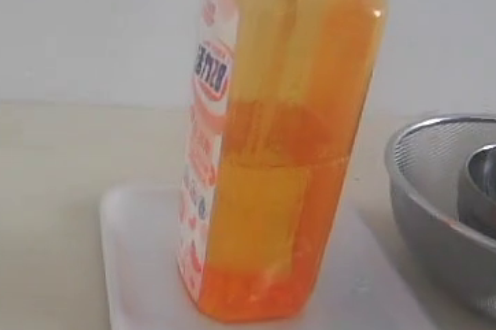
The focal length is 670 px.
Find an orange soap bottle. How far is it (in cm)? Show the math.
Pixel: (287, 154)
Opposite edges: (190, 122), (354, 144)
Span in pixels = sqrt((354 - 190)^2 + (144 - 122)^2) = 165 px
Real span ≈ 9.1 cm
Distance = focal length * real span / span in pixels = 670 * 9.1 / 165 = 37.0 cm
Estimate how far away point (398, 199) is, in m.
0.440
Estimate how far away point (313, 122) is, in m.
0.338
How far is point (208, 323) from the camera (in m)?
0.406
